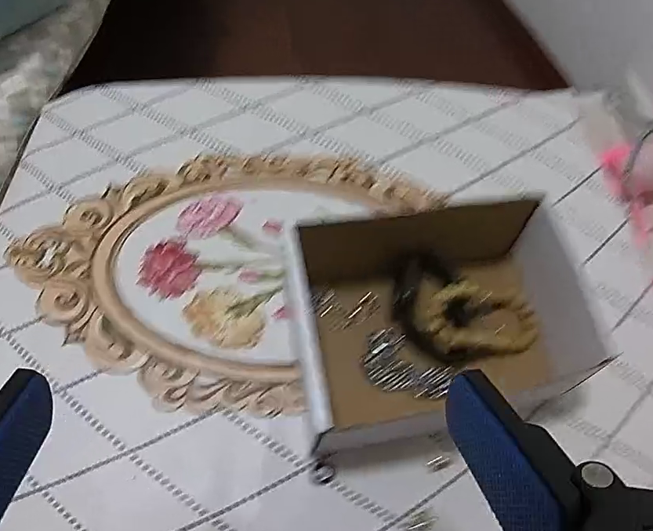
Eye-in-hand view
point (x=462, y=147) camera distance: 416 millimeters.
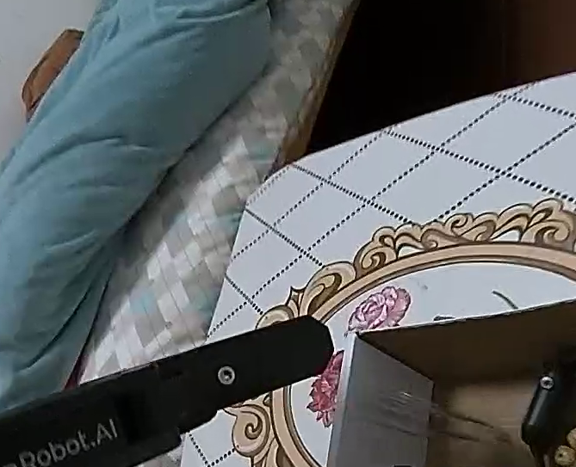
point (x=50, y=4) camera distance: 1973 millimeters.
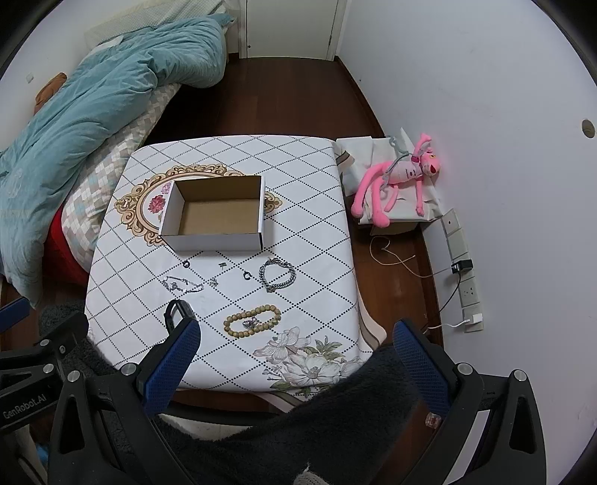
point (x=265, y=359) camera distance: 348 millimeters.
